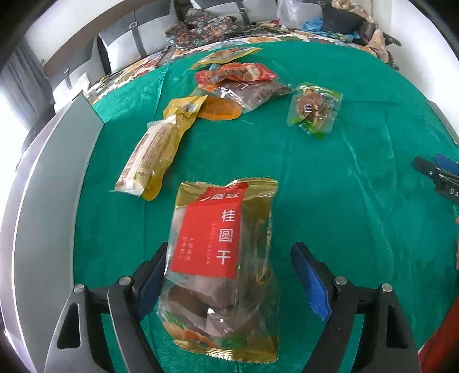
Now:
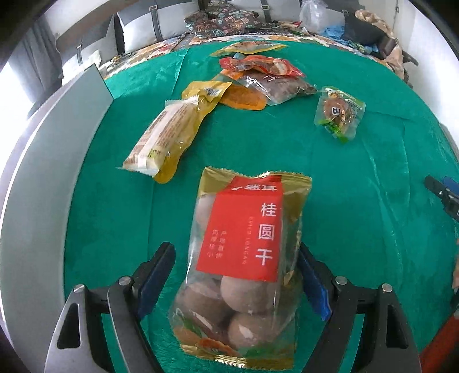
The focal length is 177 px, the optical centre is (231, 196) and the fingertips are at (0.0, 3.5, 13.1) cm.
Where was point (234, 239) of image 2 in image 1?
[199, 243]
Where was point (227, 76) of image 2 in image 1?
[203, 89]
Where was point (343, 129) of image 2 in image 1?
[318, 125]
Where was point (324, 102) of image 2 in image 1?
[297, 101]
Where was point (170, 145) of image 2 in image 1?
[152, 166]
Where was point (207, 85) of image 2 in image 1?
[185, 101]
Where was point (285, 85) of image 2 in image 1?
[257, 91]
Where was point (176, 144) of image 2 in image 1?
[158, 163]
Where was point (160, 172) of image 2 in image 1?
[148, 190]
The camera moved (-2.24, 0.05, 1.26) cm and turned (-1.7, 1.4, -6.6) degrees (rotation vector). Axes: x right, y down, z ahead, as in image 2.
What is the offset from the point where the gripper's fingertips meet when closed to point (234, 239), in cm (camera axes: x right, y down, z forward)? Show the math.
In image 1: (199, 243)
Lens distortion: small
With the camera's turn undone = (199, 243) rotated by (1.7, -1.4, 6.6) degrees = (190, 233)
Shift in x = 190 - 234 = -44 px
Pixels from centre = 190 - 231 = -41 px
Depth = (focal length * move right - pixels from centre * move ahead) / shift = (177 * (-2.24) - (-41) * 1.26) / (-44) = (-396.48 - (-51.66)) / (-44) = -344.82 / (-44) = 7.8 cm
Right of the camera = (x - centre x) * depth / focal length = (234 - 231) * 7.8 / 177 = 0.1 cm
Down from the camera = (y - centre y) * depth / focal length = (239 - 196) * 7.8 / 177 = 1.9 cm
Offset = (right, down, depth) - fingertips = (0.1, 1.9, 7.8) - (0.0, 3.5, 13.1) = (0.1, -1.6, -5.3) cm
Would closing now pinch that exact spot? no
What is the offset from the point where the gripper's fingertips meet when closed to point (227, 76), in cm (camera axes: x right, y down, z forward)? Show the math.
In image 1: (203, 89)
Lens distortion: too large to triangulate
Depth ~ 21.6 cm
Right of the camera ~ -0.6 cm
Down from the camera ~ -17.6 cm
Offset = (right, down, depth) - fingertips = (-0.6, -17.6, 21.6) - (0.0, 3.5, 13.1) = (-0.6, -21.1, 8.5) cm
Would closing now pinch that exact spot? no
